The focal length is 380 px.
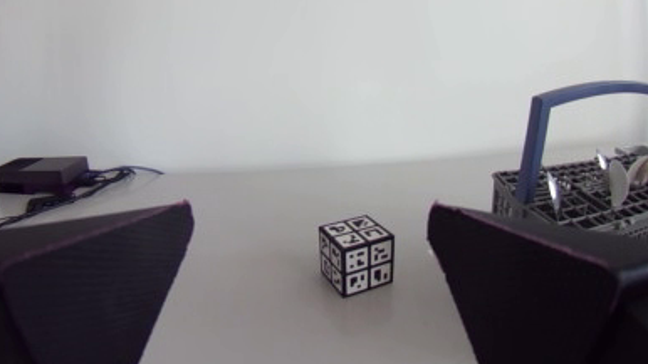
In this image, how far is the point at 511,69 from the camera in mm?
769

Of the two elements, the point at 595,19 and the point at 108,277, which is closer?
the point at 108,277

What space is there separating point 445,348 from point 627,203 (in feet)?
0.660

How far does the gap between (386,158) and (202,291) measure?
0.537 m

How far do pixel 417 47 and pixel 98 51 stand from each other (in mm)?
719

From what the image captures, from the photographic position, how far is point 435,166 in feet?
2.522

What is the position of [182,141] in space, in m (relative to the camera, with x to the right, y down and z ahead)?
(-0.316, -0.083, 0.804)

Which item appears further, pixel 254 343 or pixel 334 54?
pixel 334 54

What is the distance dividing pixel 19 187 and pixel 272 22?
677mm

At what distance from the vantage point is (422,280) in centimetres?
40.4

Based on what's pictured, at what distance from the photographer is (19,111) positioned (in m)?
0.763

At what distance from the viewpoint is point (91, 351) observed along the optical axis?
59 millimetres

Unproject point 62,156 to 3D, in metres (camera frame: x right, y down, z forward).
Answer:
(-0.606, -0.035, 0.738)

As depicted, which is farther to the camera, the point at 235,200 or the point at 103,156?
the point at 103,156

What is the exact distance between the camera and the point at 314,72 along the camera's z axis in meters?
0.761

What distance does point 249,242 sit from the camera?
1.674 feet

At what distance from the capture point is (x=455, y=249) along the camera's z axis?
93 millimetres

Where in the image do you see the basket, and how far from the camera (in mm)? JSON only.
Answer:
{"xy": [593, 182], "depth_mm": 298}
